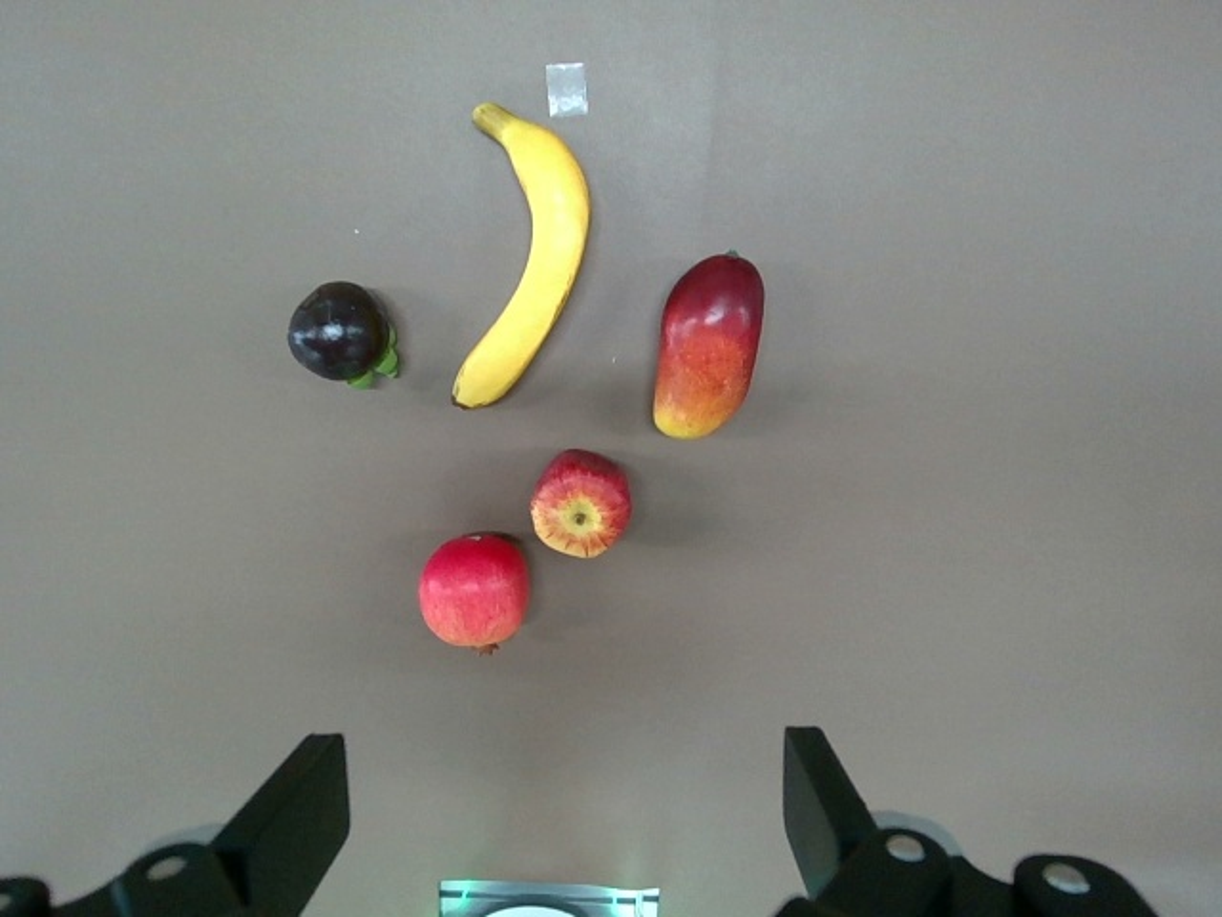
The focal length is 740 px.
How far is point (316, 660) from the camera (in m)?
0.588
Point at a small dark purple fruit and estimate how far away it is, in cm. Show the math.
Position in the image: (340, 335)
Edge pixels: (317, 289), (365, 387)
Apparent size = √((365 − 317)² + (387 − 289)²) = 109 px
Actual size ≈ 7.0 cm
Distance = focal length × actual size ÷ apparent size = 740 × 7.0 ÷ 109 = 47.5 cm
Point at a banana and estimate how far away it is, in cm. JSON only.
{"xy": [548, 176], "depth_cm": 44.4}
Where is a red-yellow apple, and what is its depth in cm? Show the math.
Position in the image: (583, 501)
Edge pixels: (558, 551), (604, 458)
Apparent size = √((604 − 558)² + (551 − 458)²) = 104 px
Actual size ≈ 6.8 cm
Distance = focal length × actual size ÷ apparent size = 740 × 6.8 ÷ 104 = 48.4 cm
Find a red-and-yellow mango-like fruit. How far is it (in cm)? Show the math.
Position in the image: (715, 304)
Edge pixels: (700, 436), (718, 254)
Apparent size = √((718 − 700)² + (436 − 254)²) = 183 px
Actual size ≈ 11.5 cm
Distance = focal length × actual size ÷ apparent size = 740 × 11.5 ÷ 183 = 46.5 cm
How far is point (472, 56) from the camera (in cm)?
45.1
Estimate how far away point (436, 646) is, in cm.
58.4
